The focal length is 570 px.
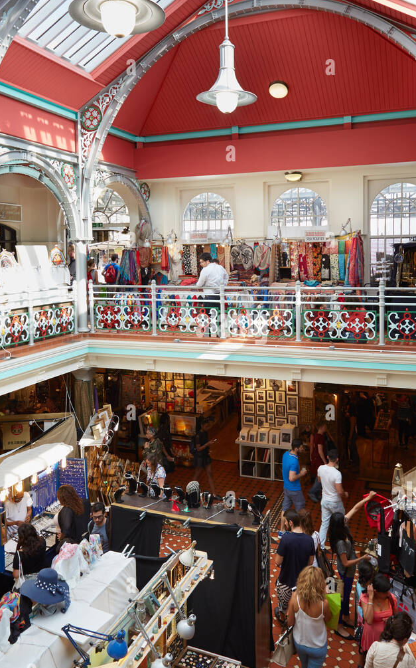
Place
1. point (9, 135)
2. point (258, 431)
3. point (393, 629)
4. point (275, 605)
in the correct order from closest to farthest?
point (393, 629), point (275, 605), point (9, 135), point (258, 431)

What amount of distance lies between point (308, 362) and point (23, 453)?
4.72 metres

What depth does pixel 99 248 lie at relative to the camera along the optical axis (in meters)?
14.2

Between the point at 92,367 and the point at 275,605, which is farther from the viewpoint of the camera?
the point at 92,367

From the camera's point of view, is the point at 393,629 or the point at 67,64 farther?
the point at 67,64

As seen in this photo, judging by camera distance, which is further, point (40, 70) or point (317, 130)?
point (317, 130)

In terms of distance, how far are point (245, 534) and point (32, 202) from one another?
39.6 ft

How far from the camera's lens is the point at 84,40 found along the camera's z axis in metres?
10.2

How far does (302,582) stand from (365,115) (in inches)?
410

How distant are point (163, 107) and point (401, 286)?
22.8 feet

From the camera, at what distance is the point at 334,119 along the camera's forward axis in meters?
12.6

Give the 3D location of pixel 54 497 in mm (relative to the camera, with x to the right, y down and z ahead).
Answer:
(-2589, 2761, 9625)

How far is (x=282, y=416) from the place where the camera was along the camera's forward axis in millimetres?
12540

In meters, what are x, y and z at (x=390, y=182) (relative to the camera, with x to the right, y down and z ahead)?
(4.12, -3.42, 12.88)

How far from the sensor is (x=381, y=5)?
936 centimetres

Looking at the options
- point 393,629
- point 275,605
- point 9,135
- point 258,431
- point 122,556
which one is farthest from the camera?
point 258,431

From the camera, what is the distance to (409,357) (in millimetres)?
8544

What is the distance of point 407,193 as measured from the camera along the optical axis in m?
12.8

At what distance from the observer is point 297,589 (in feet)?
16.2

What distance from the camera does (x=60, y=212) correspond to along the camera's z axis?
618 inches

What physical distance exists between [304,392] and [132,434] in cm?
446

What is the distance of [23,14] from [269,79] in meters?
5.71

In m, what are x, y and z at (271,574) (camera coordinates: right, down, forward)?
(0.97, 3.65, 8.48)
